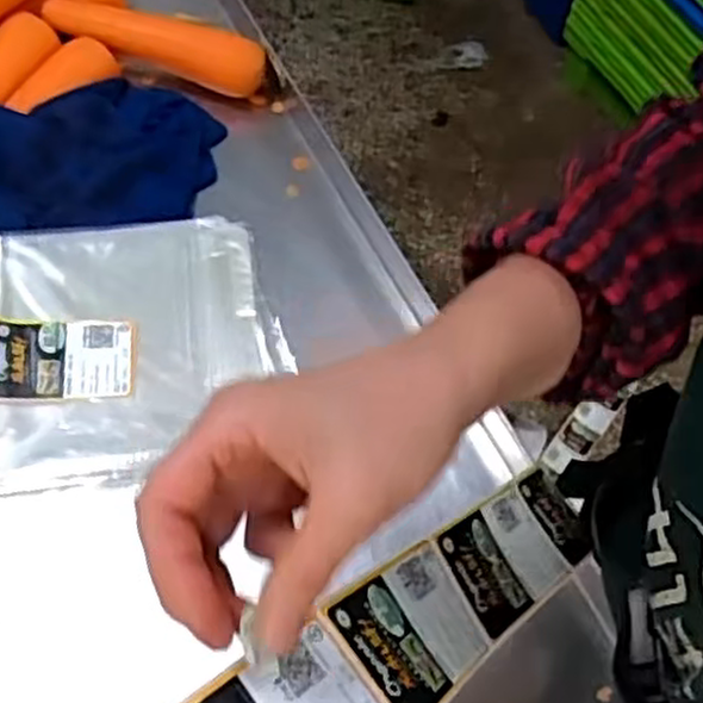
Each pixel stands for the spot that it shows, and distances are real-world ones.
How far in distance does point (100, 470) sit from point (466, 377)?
357 millimetres

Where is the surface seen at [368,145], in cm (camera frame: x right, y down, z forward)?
(3.9, -47.3, 203.6)

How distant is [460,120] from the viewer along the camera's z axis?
2.13 m

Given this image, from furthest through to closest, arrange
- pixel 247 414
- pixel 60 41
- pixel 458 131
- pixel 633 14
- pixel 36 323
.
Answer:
pixel 458 131 → pixel 633 14 → pixel 60 41 → pixel 36 323 → pixel 247 414

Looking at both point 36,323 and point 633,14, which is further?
point 633,14

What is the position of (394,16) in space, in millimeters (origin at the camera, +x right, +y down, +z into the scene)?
(120, -931, 2453)

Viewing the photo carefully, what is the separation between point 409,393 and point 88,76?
22.21 inches

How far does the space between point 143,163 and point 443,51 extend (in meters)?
1.84

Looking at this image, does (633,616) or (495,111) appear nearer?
(633,616)

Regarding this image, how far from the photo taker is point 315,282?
2.207ft

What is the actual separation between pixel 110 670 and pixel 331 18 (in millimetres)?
2191

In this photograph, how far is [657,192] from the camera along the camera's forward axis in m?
0.38

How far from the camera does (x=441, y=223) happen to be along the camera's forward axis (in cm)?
189.1

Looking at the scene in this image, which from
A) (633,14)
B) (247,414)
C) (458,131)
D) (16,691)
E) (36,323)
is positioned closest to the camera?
(247,414)

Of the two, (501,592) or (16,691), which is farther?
(16,691)

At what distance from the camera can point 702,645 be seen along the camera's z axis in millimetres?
364

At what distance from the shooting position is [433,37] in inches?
95.14

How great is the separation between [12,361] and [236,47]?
33.2cm

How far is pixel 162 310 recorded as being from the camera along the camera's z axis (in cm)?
64.9

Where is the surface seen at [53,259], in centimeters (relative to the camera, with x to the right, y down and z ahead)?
(-22.4, -6.9, 65.4)

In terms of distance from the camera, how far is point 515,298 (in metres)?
0.34

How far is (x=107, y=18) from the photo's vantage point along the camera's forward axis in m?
0.75

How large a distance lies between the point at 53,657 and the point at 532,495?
1.047 feet
